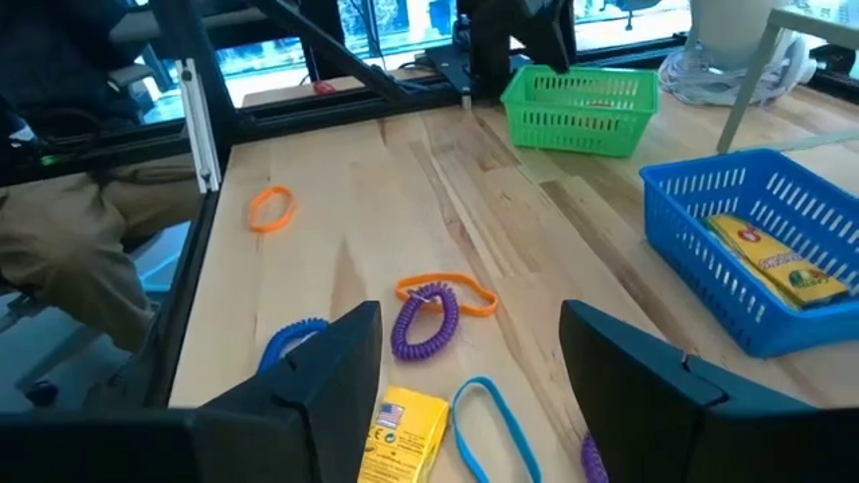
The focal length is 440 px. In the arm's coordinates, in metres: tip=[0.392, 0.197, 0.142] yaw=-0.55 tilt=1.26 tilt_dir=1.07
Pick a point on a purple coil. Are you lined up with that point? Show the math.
Purple coil: pixel (426, 322)
Going straight down, the gripper lands: below the picture
Gap right in the picture ≈ -0.041 m
Gap up in the picture ≈ 0.128 m
Picture right, in the arm's axes = (cos(yaw), sin(yaw)) = (cos(-0.55), sin(-0.55)) = (0.853, -0.523)
Picture up, in the arm's axes = (-sin(yaw), cos(yaw)) = (0.523, 0.853)
Move = gap right × picture right + gap up × picture up = -0.041 × (0.853, -0.523) + 0.128 × (0.523, 0.853) = (0.032, 0.131) m
Target = tip + move = (0.392, 0.197) + (0.032, 0.131) = (0.424, 0.328) m
Distance to move = √(0.032² + 0.131²) = 0.135 m
Lined up (within 0.02 m)? 0.135 ≥ 0.02, so no
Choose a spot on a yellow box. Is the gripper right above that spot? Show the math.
Yellow box: pixel (404, 430)
Going straight down, the gripper lands: below the picture
Gap right in the picture ≈ -0.048 m
Gap up in the picture ≈ 0.044 m
Picture right, in the arm's axes = (cos(yaw), sin(yaw)) = (cos(-0.55), sin(-0.55)) = (0.853, -0.523)
Picture up, in the arm's axes = (-sin(yaw), cos(yaw)) = (0.523, 0.853)
Move = gap right × picture right + gap up × picture up = -0.048 × (0.853, -0.523) + 0.044 × (0.523, 0.853) = (-0.018, 0.063) m
Target = tip + move = (0.392, 0.197) + (-0.018, 0.063) = (0.374, 0.260) m
Distance to move = √((-0.018)² + 0.063²) = 0.066 m
Lined up (within 0.02 m)? 0.066 ≥ 0.02, so no
